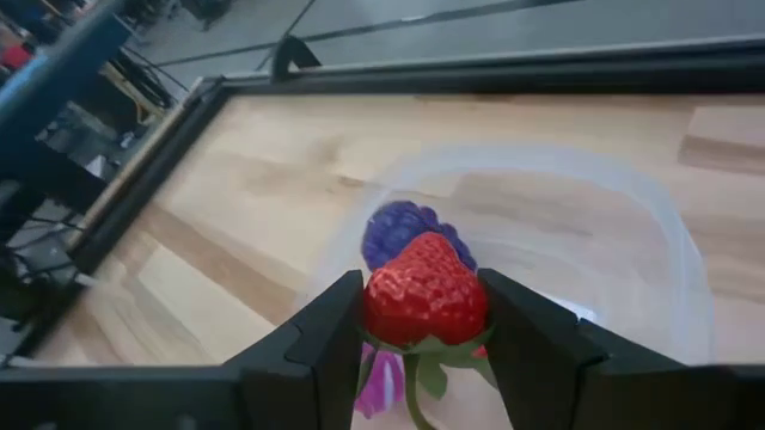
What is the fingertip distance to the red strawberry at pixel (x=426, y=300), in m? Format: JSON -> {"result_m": 0.018}
